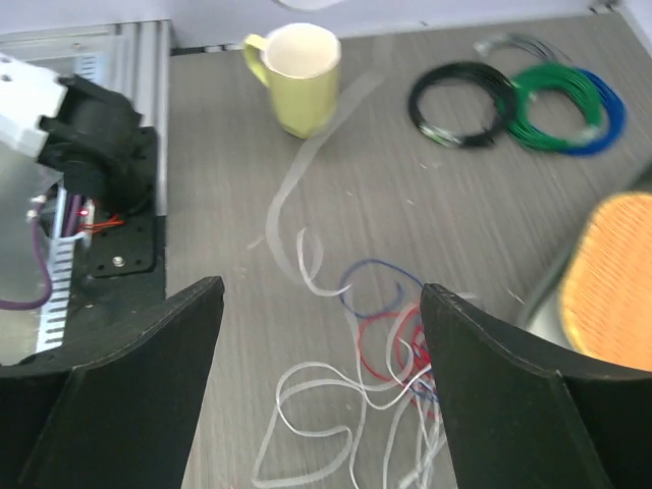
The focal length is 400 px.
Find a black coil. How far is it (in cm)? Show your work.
Position in the image: (479, 73)
Endpoints: (408, 104), (515, 104)
Apparent size = 515 - 408 = 107 px
Physical size ≈ 13.8 cm
Distance = focal length · physical size / apparent size = 400 · 13.8 / 107 = 51.6 cm
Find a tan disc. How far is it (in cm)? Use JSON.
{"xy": [605, 303], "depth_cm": 35.2}
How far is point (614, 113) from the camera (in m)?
0.52
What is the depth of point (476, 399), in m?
0.10
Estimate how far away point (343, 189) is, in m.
0.48
